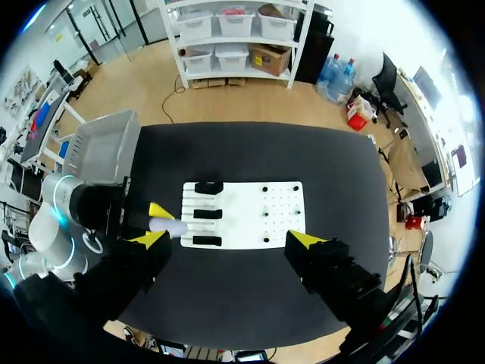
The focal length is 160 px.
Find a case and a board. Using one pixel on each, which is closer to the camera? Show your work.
Case: at (168, 226), depth ≈ 19.5 cm
Board: at (242, 215), depth ≈ 36.1 cm
Compare the depths: 19.5 < 36.1
Closer to the camera: case
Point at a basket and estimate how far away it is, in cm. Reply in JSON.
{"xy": [99, 148], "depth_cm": 44.7}
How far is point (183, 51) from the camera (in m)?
1.06
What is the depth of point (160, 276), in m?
0.32
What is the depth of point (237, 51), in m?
1.16
